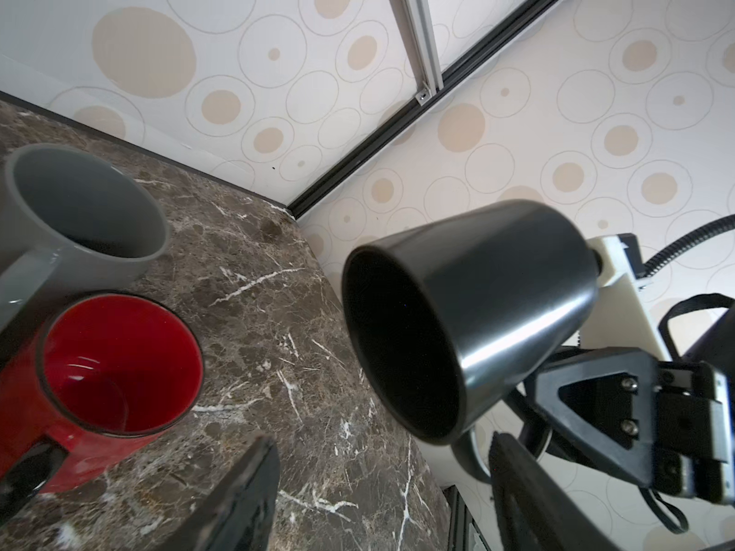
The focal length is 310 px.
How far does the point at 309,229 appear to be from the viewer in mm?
824

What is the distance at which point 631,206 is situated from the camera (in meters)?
0.578

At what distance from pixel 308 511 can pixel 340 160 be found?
2.172ft

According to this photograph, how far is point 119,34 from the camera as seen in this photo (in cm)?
35.6

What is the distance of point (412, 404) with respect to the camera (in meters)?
0.140

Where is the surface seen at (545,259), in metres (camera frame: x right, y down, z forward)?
(0.071, -0.006, 0.119)

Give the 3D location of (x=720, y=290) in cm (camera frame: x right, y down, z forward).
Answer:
(64.6, 2.5, 52.9)

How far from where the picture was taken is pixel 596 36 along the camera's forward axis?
604 mm

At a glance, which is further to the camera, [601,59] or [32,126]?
[601,59]

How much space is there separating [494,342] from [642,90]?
30.52 inches

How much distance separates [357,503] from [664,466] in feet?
1.164

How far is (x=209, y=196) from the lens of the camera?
506 mm

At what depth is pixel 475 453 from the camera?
0.133 meters

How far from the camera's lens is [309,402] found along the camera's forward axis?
43.6cm

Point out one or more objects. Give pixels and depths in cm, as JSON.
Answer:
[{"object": "grey mug", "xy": [80, 214], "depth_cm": 22.5}]

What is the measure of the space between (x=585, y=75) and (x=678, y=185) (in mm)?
271

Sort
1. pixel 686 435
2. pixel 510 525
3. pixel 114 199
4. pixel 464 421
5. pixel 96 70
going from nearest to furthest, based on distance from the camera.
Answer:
pixel 510 525 < pixel 464 421 < pixel 686 435 < pixel 114 199 < pixel 96 70

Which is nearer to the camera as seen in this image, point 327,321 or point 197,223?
point 197,223
